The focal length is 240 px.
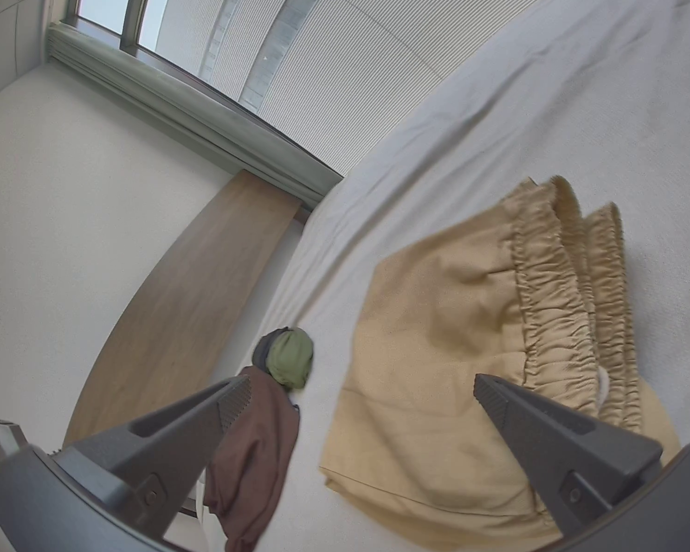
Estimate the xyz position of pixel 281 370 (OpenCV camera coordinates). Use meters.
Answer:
(-0.107, 0.159, 0.390)

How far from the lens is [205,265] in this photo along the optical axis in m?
0.933

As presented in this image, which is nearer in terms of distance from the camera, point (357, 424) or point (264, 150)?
point (357, 424)

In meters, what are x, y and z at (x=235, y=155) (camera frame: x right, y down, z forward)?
(-0.583, -0.618, 1.108)

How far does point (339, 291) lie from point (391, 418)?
0.964ft

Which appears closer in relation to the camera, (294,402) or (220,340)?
(294,402)

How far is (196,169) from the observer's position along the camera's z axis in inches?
44.57

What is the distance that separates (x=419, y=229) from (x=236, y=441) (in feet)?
1.489

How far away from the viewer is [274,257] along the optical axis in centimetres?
117.3

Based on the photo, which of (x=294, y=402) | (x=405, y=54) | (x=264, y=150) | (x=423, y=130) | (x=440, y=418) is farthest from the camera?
(x=264, y=150)

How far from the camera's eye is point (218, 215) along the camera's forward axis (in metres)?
1.044

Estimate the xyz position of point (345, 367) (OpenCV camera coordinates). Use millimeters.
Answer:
(-1, 118, 301)

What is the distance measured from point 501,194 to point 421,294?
0.135 m

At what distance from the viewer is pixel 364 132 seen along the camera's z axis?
3.341ft

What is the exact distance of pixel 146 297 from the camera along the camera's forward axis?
0.765 metres

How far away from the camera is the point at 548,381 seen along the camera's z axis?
0.312ft

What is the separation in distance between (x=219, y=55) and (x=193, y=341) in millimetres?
1323

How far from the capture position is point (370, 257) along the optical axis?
0.396 m

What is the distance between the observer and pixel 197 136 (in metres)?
1.048

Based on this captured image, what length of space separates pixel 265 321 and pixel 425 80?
3.745 ft

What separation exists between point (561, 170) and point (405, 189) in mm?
281

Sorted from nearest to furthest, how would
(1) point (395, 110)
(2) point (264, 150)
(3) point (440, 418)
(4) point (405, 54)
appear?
(3) point (440, 418)
(4) point (405, 54)
(1) point (395, 110)
(2) point (264, 150)

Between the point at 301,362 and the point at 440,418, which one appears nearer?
the point at 440,418
